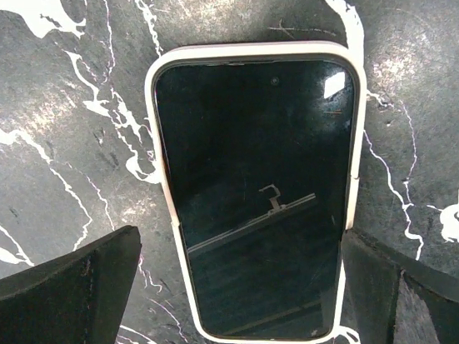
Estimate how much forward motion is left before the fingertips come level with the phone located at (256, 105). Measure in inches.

about 0.9 in

